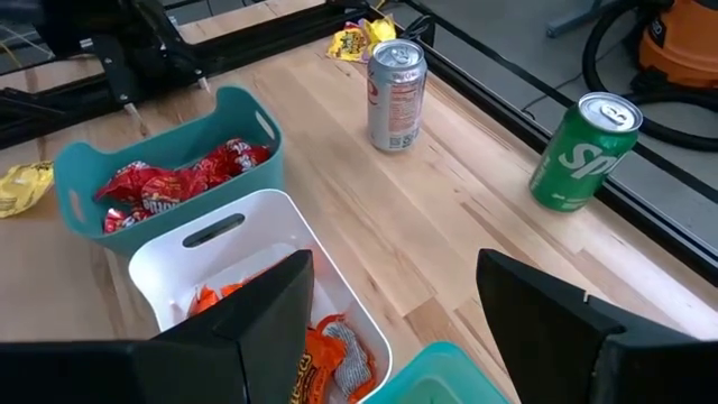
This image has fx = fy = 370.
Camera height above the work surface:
13 inches.
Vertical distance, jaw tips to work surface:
9 inches.
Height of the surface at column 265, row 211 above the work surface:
2 inches.
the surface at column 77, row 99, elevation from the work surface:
1 inch.
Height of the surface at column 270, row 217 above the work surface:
2 inches.
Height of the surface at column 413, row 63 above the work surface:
5 inches.
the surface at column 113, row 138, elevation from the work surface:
0 inches.
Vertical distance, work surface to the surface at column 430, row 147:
0 inches.
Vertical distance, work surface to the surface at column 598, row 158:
4 inches.
